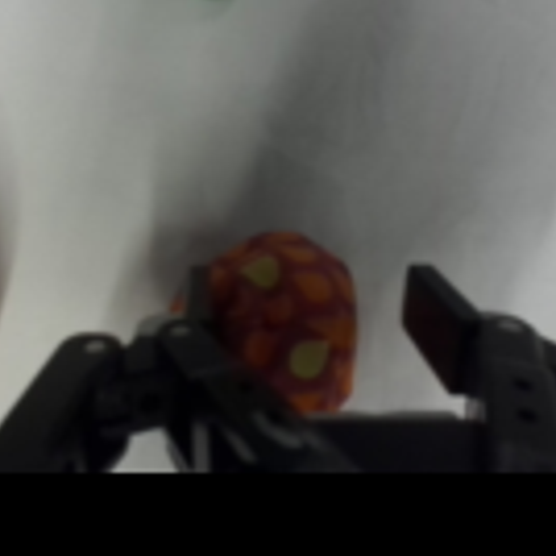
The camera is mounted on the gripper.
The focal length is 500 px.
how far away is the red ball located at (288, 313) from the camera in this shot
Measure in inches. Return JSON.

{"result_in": 5.7}

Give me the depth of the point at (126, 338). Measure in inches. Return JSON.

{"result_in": 7.5}

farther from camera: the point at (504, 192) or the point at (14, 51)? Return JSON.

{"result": "point at (504, 192)"}

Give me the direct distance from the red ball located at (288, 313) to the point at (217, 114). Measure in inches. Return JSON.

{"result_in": 3.0}

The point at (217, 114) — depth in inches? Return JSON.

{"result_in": 6.8}

